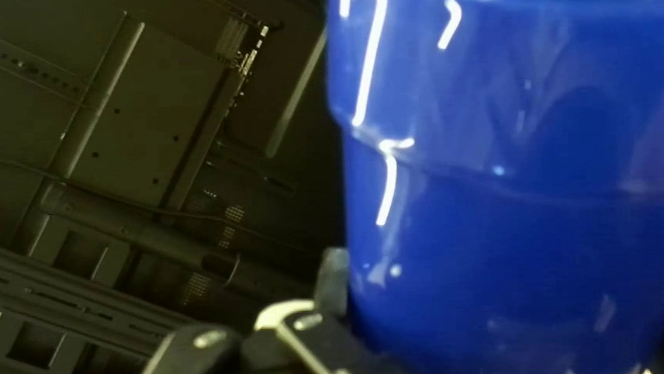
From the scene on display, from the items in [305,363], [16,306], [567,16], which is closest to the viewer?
[567,16]

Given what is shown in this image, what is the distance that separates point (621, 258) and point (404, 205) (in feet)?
0.126

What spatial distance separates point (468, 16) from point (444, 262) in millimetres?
44

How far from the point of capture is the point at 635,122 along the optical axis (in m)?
0.077

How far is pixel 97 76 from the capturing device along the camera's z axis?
0.960m

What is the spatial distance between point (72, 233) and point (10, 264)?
0.305 feet

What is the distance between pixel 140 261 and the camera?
3.128 feet

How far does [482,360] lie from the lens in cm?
11.0

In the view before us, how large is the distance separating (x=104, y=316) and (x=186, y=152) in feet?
0.964

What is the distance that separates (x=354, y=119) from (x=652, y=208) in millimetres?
51

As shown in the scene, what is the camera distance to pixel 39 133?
935 mm

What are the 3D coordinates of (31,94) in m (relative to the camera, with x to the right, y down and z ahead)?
(-0.462, -0.142, 0.933)

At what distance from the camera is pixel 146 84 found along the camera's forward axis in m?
0.977

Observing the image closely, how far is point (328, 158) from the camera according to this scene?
107.8cm

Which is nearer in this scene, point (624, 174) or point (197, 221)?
point (624, 174)

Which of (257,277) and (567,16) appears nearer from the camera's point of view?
(567,16)

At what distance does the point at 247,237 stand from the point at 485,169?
37.96 inches

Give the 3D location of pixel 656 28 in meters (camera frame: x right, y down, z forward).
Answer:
(0.042, -0.020, 0.071)

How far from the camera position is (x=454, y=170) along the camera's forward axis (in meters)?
0.090

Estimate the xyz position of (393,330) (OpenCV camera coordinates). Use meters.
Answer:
(0.013, 0.030, 0.118)

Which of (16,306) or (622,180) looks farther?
(16,306)

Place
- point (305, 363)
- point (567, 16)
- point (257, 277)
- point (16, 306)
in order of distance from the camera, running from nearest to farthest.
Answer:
1. point (567, 16)
2. point (305, 363)
3. point (16, 306)
4. point (257, 277)

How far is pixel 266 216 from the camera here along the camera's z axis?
104.2 centimetres
